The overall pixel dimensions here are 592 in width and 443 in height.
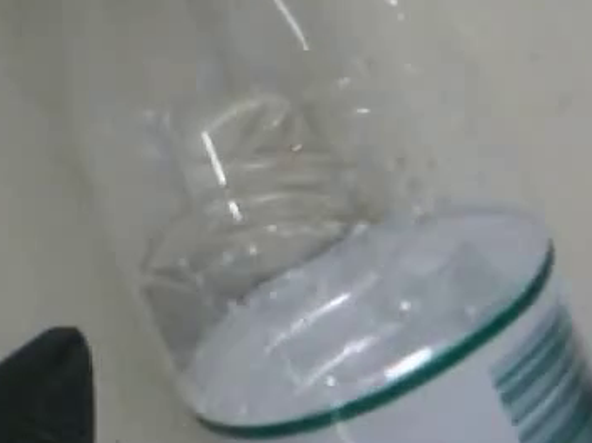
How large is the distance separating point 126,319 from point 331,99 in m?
0.055

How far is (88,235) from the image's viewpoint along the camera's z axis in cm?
15.1

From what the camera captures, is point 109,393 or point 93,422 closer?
point 93,422

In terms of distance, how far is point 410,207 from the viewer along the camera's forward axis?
0.167 meters

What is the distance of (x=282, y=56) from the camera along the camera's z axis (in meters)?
0.156

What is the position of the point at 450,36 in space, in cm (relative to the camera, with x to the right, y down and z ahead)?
(3.2, -3.8, 16.6)

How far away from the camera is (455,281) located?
0.114m

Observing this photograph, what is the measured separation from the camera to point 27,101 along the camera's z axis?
0.146 m

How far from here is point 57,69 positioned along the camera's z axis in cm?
14.6

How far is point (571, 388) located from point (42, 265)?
9.0 centimetres

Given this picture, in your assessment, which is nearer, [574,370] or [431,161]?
[574,370]

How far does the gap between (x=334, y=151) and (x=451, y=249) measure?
47 mm

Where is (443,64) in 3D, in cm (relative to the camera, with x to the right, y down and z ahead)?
(3.0, -3.2, 16.6)

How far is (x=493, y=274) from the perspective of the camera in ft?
0.371

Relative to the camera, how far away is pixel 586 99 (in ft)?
0.577

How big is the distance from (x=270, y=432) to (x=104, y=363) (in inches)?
2.14

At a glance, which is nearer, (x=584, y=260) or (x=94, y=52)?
(x=94, y=52)

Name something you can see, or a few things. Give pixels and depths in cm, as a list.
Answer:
- bottle [351,297]: 11.6 cm
